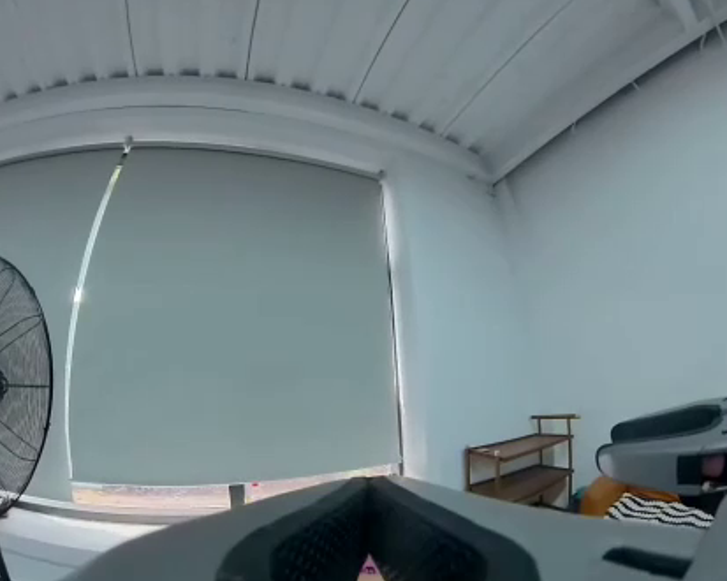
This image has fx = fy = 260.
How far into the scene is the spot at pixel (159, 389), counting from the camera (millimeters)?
981 mm
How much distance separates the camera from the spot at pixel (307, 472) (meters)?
1.093 m
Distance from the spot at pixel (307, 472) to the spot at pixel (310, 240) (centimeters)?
128.4 cm
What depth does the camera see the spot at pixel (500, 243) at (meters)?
2.040 m
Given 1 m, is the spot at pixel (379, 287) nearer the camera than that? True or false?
False
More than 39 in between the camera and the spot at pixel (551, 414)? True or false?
True
